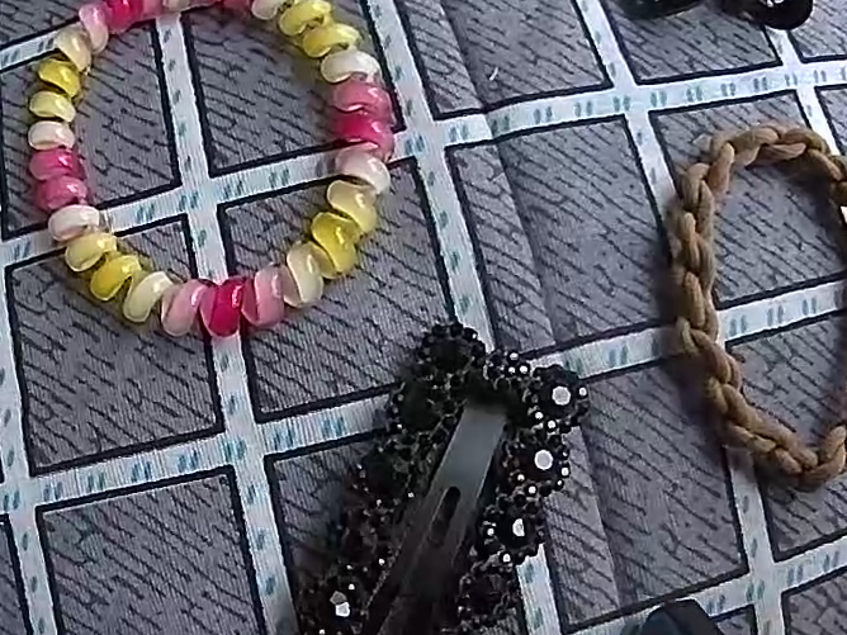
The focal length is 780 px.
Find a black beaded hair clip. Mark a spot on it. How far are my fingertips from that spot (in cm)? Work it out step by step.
Where the fingertips would meet: at (306, 581), depth ≈ 13.1 cm
Black beaded hair clip: at (443, 510), depth ≈ 11.3 cm
Forward = object depth - fingertip depth = 11.3 - 13.1 = -1.8 cm
Right of the fingertips ≈ 2.0 cm
Down from the fingertips ≈ -1.5 cm
Total distance = √(forward² + right² + down²) = √((-1.8)² + 2.0² + (-1.5)²) = 3.1 cm
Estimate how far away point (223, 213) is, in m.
0.128
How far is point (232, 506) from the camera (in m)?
0.121
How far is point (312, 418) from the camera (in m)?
0.121
